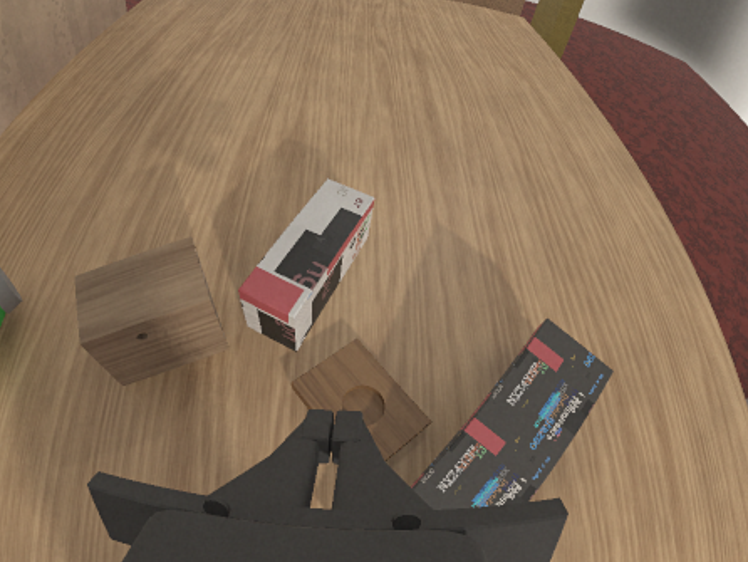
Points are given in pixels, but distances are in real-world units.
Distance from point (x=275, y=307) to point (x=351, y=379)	0.056 m
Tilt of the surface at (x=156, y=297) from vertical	90°
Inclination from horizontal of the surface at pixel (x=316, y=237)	0°
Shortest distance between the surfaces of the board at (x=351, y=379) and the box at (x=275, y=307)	0.016 m
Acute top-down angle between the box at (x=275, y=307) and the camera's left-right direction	66°
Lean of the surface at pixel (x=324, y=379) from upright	90°
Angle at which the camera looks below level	55°
